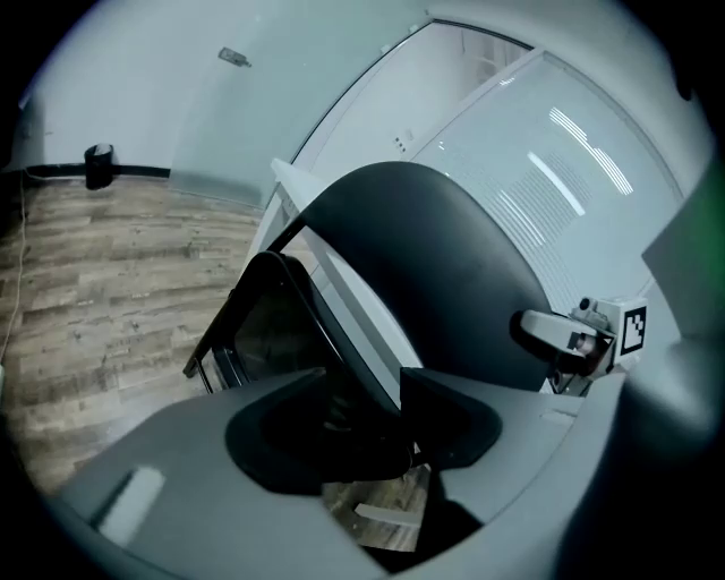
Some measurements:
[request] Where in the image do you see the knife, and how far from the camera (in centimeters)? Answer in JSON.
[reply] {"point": null, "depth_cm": null}
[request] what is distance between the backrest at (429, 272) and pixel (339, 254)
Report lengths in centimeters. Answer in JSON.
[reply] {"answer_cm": 13.4}
